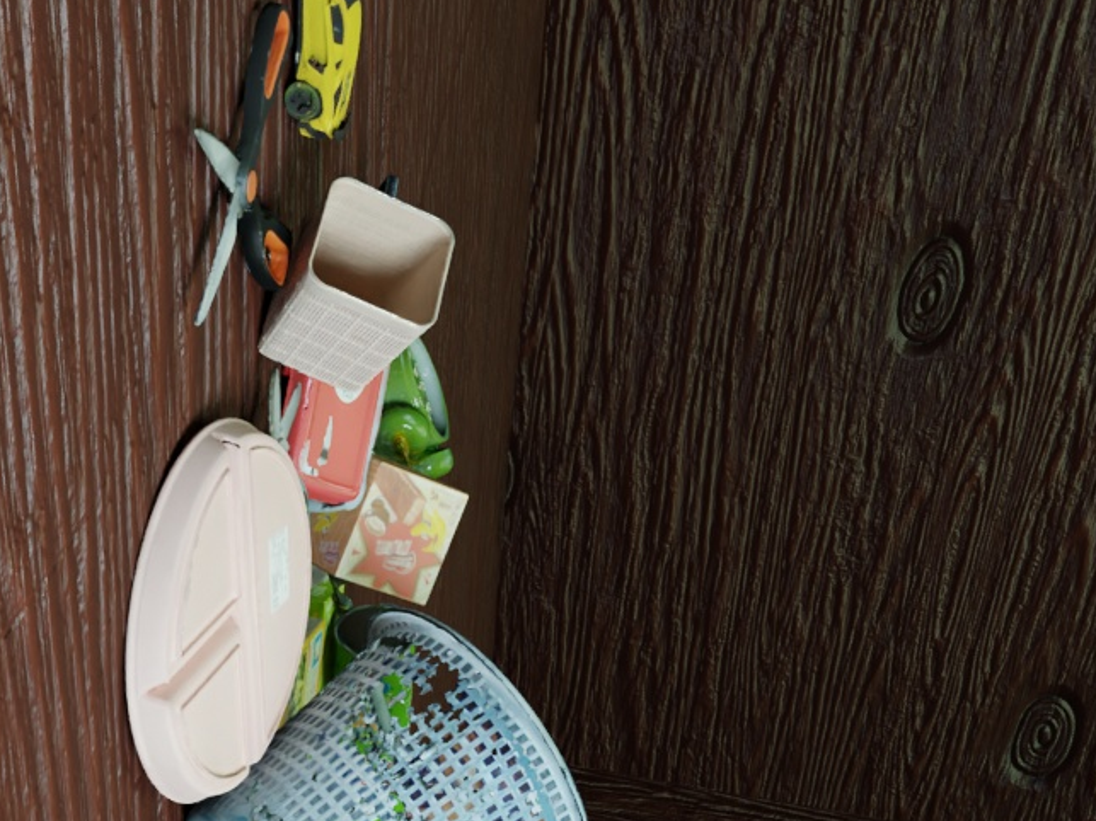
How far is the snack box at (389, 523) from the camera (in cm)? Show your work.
Endpoints: (312, 515), (441, 566)
Actual size ≈ 10.8 cm
Size in pixels = √((441 - 312)² + (566 - 515)²) = 139 px
Focal length ≈ 1560 px
Distance = focal length × actual size / size in pixels = 1560 × 10.8 / 139 = 121.2 cm
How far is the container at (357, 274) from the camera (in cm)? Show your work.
Endpoints: (409, 203), (324, 383)
Actual size ≈ 13.1 cm
Size in pixels = √((409 - 324)² + (383 - 203)²) = 199 px
Distance = focal length × actual size / size in pixels = 1560 × 13.1 / 199 = 102.7 cm
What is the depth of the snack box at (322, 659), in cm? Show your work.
Endpoints: (318, 572), (286, 728)
Actual size ≈ 13.5 cm
Size in pixels = √((318 - 286)² + (728 - 572)²) = 159 px
Distance = focal length × actual size / size in pixels = 1560 × 13.5 / 159 = 132.5 cm
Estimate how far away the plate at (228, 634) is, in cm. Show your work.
Endpoints: (243, 419), (194, 804)
Actual size ≈ 23.2 cm
Size in pixels = √((243 - 194)² + (804 - 419)²) = 388 px
Distance = focal length × actual size / size in pixels = 1560 × 23.2 / 388 = 93.3 cm
